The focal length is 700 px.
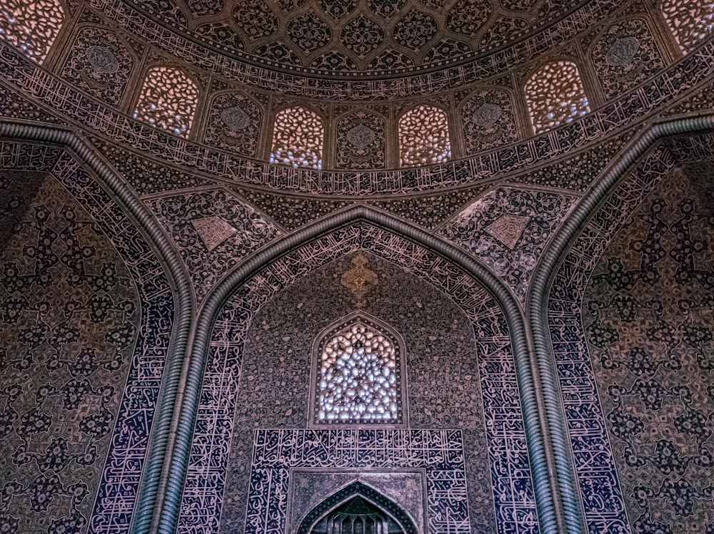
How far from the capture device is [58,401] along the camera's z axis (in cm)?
757

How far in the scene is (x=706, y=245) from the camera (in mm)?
8008

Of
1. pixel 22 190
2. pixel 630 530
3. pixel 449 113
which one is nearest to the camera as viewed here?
pixel 630 530

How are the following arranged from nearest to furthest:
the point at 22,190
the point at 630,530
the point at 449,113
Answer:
1. the point at 630,530
2. the point at 22,190
3. the point at 449,113

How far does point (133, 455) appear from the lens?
7141mm

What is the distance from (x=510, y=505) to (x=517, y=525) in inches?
8.0

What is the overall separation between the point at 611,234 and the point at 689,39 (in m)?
2.38

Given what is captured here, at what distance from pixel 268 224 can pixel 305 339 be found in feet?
4.95

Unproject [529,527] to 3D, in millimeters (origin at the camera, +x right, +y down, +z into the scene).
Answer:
(1632, 2467, 6660)

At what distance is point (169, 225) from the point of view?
8414mm

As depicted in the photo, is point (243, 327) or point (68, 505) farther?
point (243, 327)

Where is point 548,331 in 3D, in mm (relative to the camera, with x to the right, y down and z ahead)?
(2182, 739, 8008)

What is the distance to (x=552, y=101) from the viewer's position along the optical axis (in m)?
8.99

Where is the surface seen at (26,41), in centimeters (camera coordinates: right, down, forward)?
(-380, -260, 809)

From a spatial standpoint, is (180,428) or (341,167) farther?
(341,167)

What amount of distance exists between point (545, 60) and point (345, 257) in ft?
12.3

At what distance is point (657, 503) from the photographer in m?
6.80

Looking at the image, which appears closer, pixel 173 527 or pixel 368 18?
pixel 173 527

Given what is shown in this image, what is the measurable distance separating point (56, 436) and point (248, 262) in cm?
284

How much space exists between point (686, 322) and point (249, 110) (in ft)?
19.8

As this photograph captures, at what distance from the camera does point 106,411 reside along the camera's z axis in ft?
24.6

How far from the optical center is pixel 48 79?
8.08 metres

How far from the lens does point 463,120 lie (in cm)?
943
